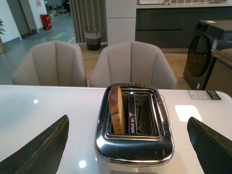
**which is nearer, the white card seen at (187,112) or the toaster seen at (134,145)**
It's the toaster.

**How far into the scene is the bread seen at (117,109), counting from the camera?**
That's 285 millimeters.

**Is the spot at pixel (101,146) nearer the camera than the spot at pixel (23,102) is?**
Yes.

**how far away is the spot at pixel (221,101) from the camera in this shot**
Depth: 651 millimeters.

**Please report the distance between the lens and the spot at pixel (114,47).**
The camera is 856 millimeters from the spot at pixel (114,47).

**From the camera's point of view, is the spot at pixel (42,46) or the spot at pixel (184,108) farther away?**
The spot at pixel (42,46) lies farther out.

